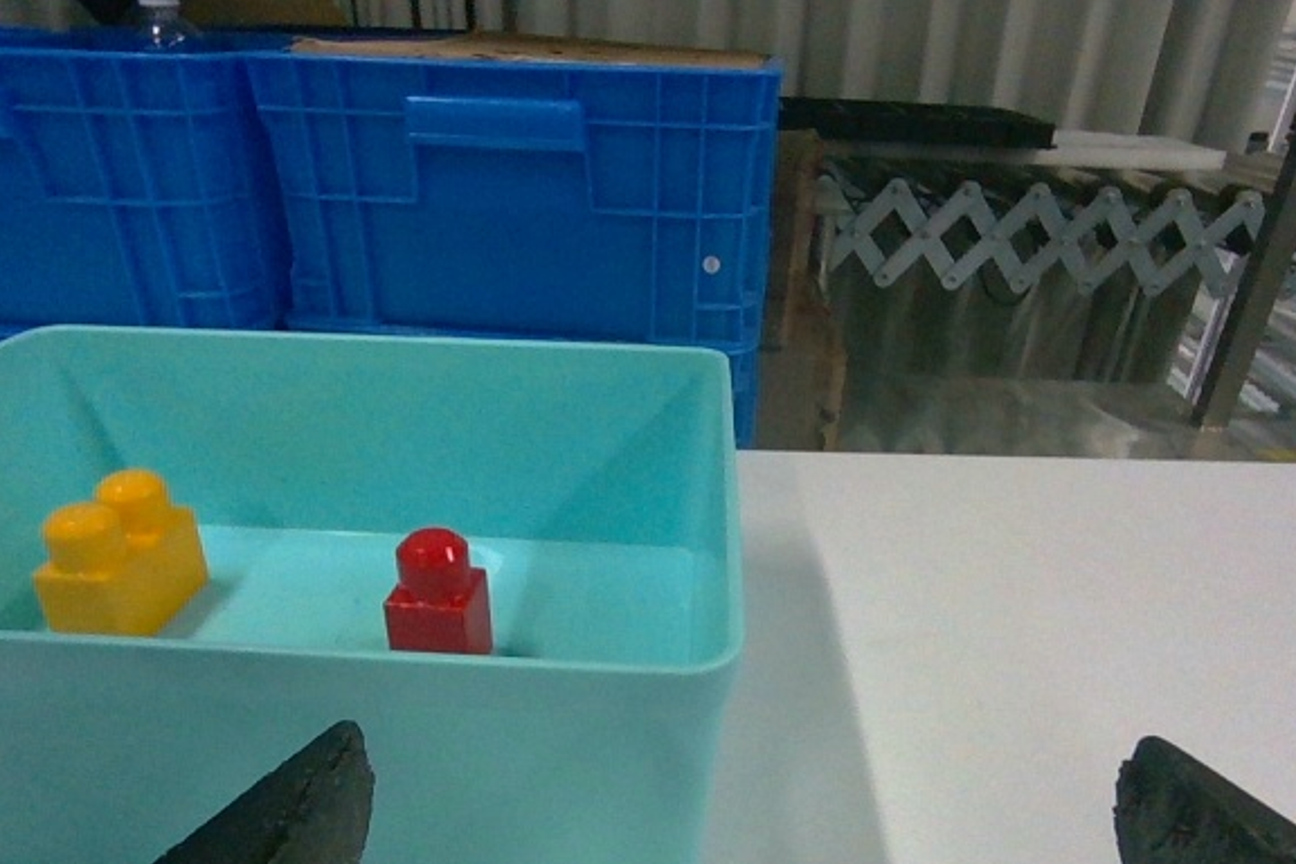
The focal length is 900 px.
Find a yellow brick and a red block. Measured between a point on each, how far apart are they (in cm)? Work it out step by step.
Yellow brick: pixel (122, 554), depth ≈ 34.1 cm
Red block: pixel (437, 592), depth ≈ 32.2 cm
Offset in the image plane ≈ 12.6 cm
Depth offset = 34.1 - 32.2 = 1.9 cm
Total distance = √(offset in the image plane² + depth offset²) = √(12.6² + 1.9²) = 12.7 cm
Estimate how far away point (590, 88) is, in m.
0.505
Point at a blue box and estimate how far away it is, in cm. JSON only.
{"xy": [601, 775], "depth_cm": 21.5}
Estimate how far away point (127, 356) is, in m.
0.406
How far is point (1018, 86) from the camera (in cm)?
189.6
